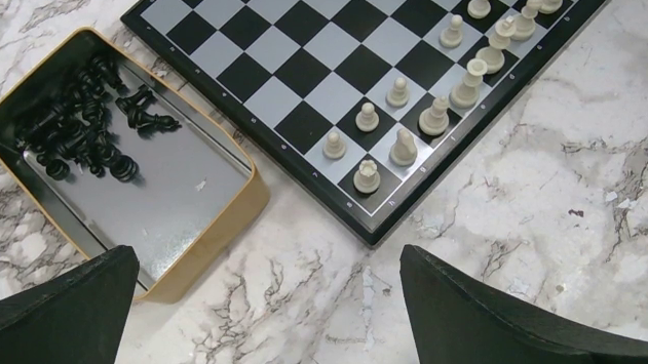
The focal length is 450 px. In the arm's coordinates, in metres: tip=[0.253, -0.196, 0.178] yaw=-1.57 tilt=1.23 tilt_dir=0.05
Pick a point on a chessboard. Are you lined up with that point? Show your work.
Chessboard: at (292, 29)
Going straight down, the gripper lands at: (309, 308)
Gap right in the image ≈ -0.007 m
Gap up in the image ≈ 0.210 m
Image right, in the arm's axes = (cos(yaw), sin(yaw)) = (cos(-1.57), sin(-1.57)) = (0.001, -1.000)
Image up, in the arm's axes = (-sin(yaw), cos(yaw)) = (1.000, 0.001)
Move = gap right · image right + gap up · image up = -0.007 · (0.001, -1.000) + 0.210 · (1.000, 0.001) = (0.210, 0.007) m
Goal = tip + move = (0.253, -0.196) + (0.210, 0.007) = (0.463, -0.189) m
Length of the move = √(0.210² + 0.007²) = 0.210 m
Lined up (within 0.02 m)? 0.210 ≥ 0.02, so no
